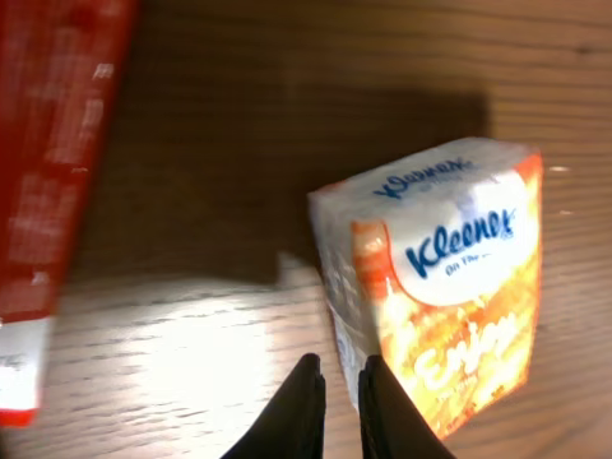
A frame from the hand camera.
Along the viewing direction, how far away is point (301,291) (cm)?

11.3 centimeters

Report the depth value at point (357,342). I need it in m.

0.095 meters

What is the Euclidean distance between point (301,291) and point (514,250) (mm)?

55 millimeters

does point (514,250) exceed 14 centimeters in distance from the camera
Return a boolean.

false

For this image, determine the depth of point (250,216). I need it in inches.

3.9 inches

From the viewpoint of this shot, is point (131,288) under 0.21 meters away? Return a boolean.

true

